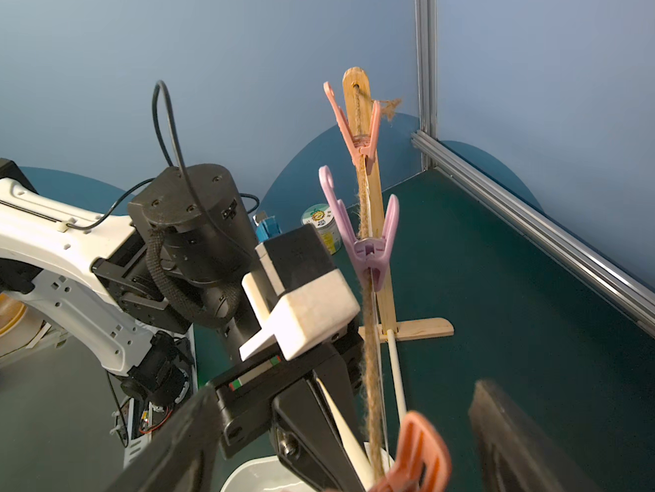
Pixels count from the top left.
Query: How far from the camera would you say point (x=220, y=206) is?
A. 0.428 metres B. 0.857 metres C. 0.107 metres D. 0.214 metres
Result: D. 0.214 metres
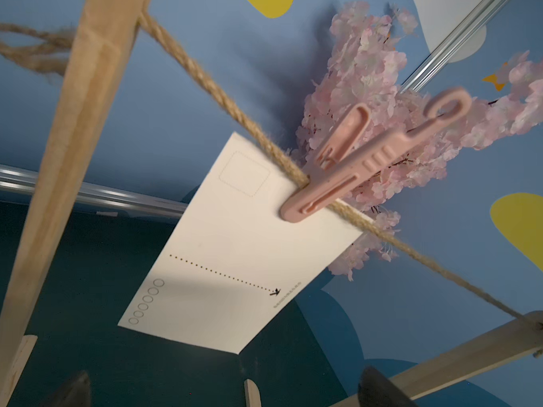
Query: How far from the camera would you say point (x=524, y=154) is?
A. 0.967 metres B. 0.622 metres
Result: B. 0.622 metres
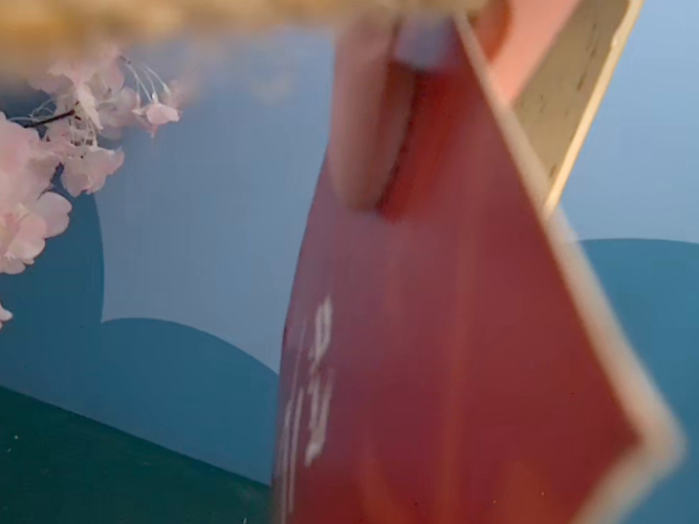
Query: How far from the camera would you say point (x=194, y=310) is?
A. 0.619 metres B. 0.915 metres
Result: A. 0.619 metres
